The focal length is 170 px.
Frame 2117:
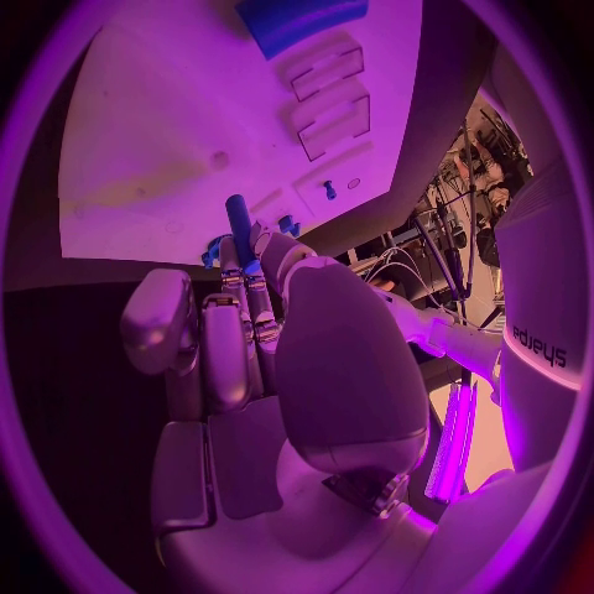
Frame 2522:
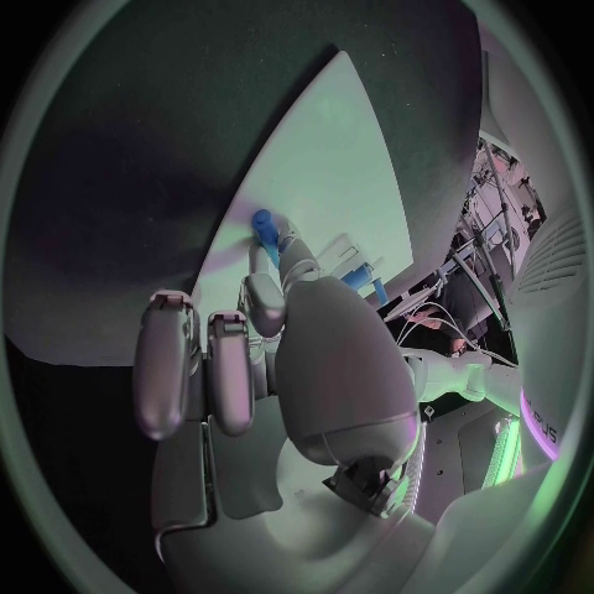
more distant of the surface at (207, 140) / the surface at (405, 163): The surface at (405, 163)
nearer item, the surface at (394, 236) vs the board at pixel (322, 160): The board at pixel (322, 160)
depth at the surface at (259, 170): 84 mm
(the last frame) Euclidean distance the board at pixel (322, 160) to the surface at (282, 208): 38 mm
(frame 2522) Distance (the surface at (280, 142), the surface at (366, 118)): 56 mm
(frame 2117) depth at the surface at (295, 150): 152 mm
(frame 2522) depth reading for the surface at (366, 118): 74 mm
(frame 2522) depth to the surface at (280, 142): 75 mm
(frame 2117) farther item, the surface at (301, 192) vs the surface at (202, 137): The surface at (301, 192)
